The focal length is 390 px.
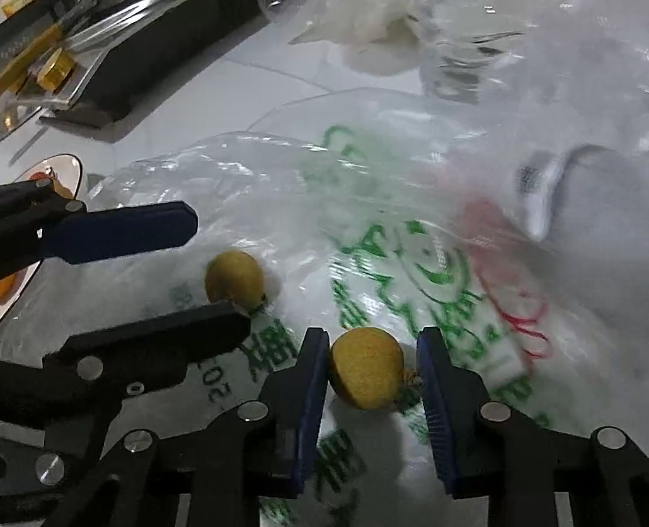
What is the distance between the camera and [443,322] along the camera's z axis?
0.132 metres

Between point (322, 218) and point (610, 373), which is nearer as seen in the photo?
point (610, 373)

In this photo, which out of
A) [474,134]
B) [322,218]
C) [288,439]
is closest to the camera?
[288,439]

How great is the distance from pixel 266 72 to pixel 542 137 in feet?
0.912

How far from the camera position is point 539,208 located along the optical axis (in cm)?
8.0

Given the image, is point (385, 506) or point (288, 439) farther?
point (385, 506)

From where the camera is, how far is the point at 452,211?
0.371 feet

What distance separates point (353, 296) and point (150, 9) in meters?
0.358

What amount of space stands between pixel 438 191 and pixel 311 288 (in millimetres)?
73

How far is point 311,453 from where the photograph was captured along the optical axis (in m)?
0.080

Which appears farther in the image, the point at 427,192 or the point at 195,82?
the point at 195,82

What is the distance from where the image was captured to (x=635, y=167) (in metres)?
0.074

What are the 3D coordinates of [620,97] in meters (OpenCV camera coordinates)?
(0.081, -0.045, 0.076)

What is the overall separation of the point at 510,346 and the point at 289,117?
5.01 inches

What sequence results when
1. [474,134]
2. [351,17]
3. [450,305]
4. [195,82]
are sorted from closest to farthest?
[474,134] < [450,305] < [351,17] < [195,82]

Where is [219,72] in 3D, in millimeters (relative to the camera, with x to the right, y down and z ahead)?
(-105, -180, 330)

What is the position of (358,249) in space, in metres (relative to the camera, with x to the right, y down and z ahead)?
(0.014, -0.006, 0.160)

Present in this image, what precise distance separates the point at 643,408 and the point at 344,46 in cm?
33.4

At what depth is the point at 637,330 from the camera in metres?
0.087

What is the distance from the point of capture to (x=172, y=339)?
0.097m

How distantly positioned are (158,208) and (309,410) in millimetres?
92

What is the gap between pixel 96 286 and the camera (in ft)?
0.552

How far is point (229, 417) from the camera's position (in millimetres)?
81
